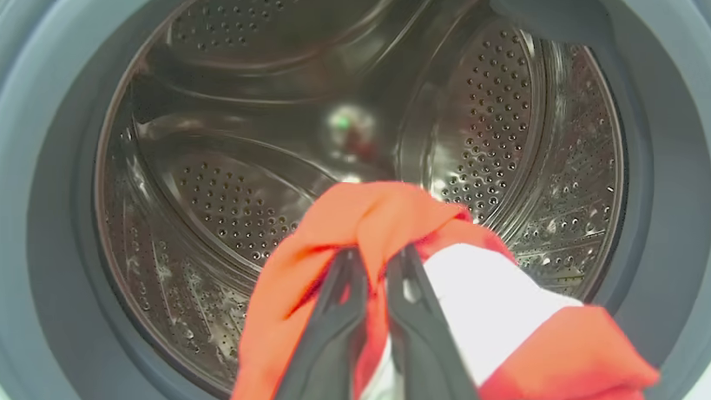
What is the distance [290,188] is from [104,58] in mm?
373

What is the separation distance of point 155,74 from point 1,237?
0.317 metres

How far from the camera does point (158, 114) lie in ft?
1.458

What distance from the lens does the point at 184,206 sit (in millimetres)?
484

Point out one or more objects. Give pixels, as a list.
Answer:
- steel drum (306, 95)
- grey rubber ring (689, 163)

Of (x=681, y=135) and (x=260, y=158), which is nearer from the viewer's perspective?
(x=681, y=135)

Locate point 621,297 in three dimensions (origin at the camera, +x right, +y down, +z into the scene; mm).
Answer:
(152, 56, 236)

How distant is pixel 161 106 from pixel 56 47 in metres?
0.341

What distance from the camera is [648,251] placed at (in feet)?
0.697

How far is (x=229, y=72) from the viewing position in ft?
1.438

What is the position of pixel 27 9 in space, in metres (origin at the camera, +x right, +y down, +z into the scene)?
(-0.094, -0.055, 0.119)

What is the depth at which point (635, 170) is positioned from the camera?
8.11 inches

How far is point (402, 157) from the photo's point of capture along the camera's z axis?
0.512 metres

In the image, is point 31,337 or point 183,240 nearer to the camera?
point 31,337

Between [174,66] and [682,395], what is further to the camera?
[174,66]

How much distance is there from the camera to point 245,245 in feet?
1.681

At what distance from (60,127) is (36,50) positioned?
0.095ft

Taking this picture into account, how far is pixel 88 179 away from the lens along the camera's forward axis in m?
0.200
